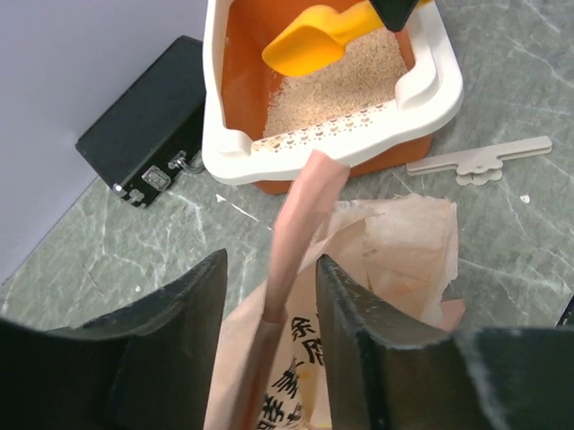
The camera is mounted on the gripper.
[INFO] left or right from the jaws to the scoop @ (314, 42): Right
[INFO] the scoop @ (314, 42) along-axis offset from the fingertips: 296 mm
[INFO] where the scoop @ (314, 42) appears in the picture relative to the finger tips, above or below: Above
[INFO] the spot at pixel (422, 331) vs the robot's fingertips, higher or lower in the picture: Lower
